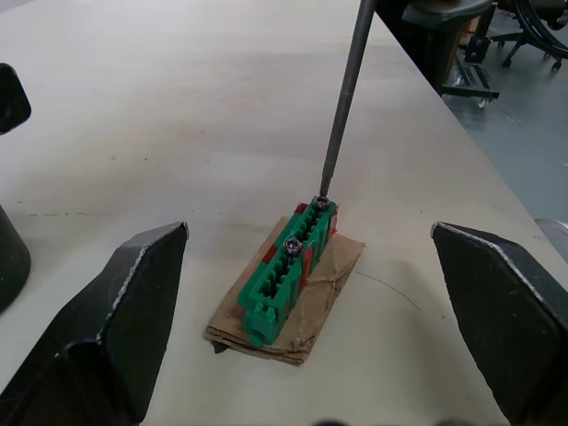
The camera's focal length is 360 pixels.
Camera-to-green screw block @ (288,268) range? I need it in inches. Format: JSON
Answer: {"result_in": 3.8}
From the camera, how far is pixel (249,190)? I need it in inches. Format: JSON
Answer: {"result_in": 5.7}
Pixel (6,98) vs pixel (235,310), which is nearer the lens? Format: JSON
Answer: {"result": "pixel (6,98)"}
Depth of pixel (142,237) from the viewer? I need it in inches. Format: JSON
Answer: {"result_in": 3.2}
